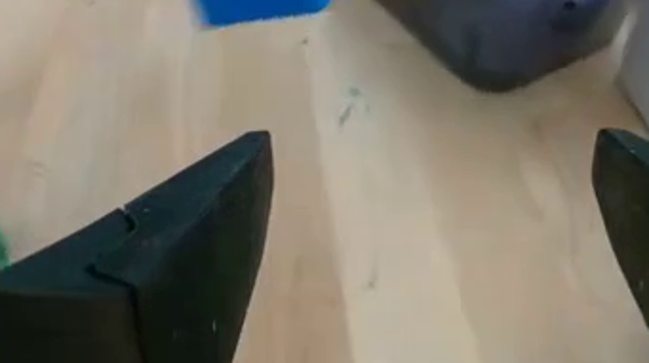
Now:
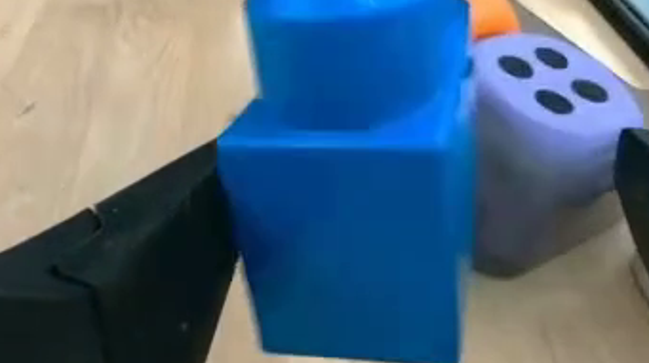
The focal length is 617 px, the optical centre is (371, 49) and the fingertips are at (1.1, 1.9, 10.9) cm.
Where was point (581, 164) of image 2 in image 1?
out of view
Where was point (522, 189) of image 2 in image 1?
[502, 5]
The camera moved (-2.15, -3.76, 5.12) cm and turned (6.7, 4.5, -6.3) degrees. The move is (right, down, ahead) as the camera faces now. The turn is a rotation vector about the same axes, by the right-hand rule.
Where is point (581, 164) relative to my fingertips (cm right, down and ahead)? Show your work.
In image 1: out of view, so can't triangulate
Estimated depth ~ 25.1 cm
Right of the camera = (x - centre x) * depth / focal length = (581 - 371) * 25.1 / 617 = 8.5 cm
Down from the camera = (y - centre y) * depth / focal length = (164 - 49) * 25.1 / 617 = 4.7 cm
Offset = (right, down, depth) - fingertips = (8.5, 4.7, 25.1) - (1.1, 1.9, 10.9) = (7.4, 2.8, 14.2) cm
Between the fingers? no
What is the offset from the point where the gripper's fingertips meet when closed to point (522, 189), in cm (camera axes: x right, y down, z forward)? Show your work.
In image 1: (502, 5)
Lens distortion: small
Without the rotation = (502, 5) rotated by (-6.7, -4.5, 6.3) degrees = (452, 89)
Shift in y = 89 - 189 = -100 px
Pixels from centre = 89 - 49 = 40 px
Depth = (focal length * move down - pixels from centre * move ahead) / shift = (617 * (-3.76) - 40 * 5.12) / (-100) = (-2319.92 - 204.8) / (-100) = -2524.72 / (-100) = 25.2 cm
Right of the camera = (x - centre x) * depth / focal length = (522 - 371) * 25.2 / 617 = 6.2 cm
Down from the camera = (y - centre y) * depth / focal length = (189 - 49) * 25.2 / 617 = 5.7 cm
Offset = (right, down, depth) - fingertips = (6.2, 5.7, 25.2) - (1.1, 1.9, 10.9) = (5.1, 3.8, 14.3) cm
Between the fingers? no
